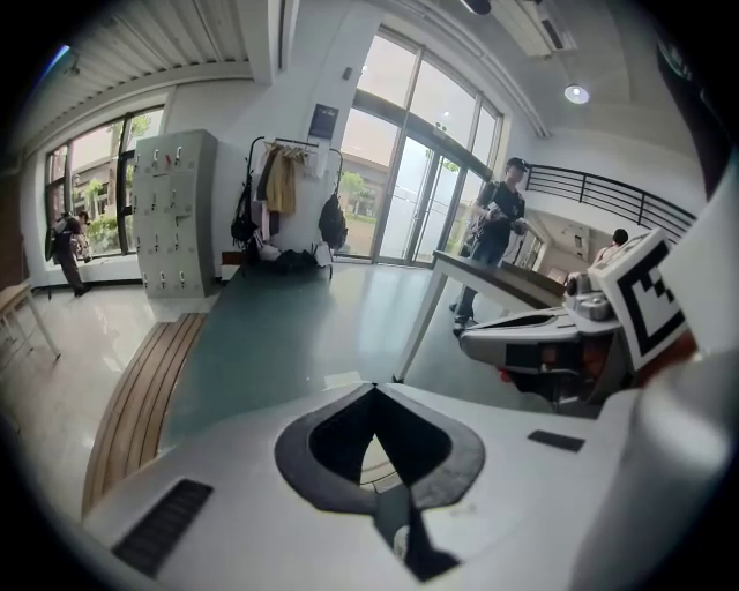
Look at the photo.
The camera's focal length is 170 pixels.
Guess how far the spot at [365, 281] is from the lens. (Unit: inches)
Approximately 92.3 inches.
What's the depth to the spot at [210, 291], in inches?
Approximately 68.0 inches.
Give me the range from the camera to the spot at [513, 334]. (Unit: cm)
Approximately 12.0 centimetres.
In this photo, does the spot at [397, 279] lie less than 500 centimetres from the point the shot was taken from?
Yes.
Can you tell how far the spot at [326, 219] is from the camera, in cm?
Approximately 194.2 centimetres.
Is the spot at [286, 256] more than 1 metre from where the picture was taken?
Yes.
